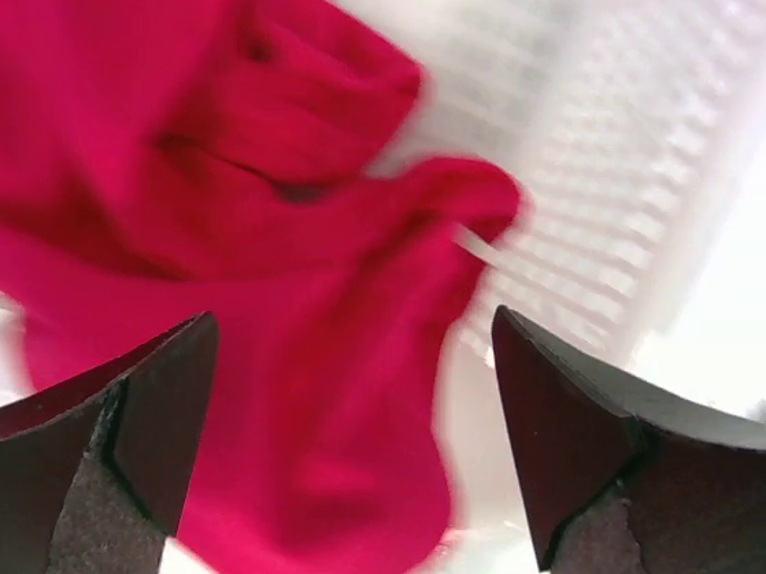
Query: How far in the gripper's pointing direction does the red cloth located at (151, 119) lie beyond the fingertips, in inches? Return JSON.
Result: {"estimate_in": 3.8}
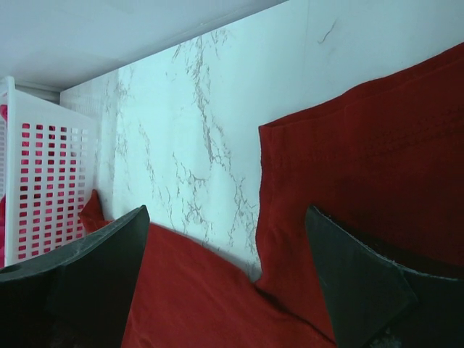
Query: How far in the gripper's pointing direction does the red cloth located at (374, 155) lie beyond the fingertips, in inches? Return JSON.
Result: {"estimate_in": 0.3}
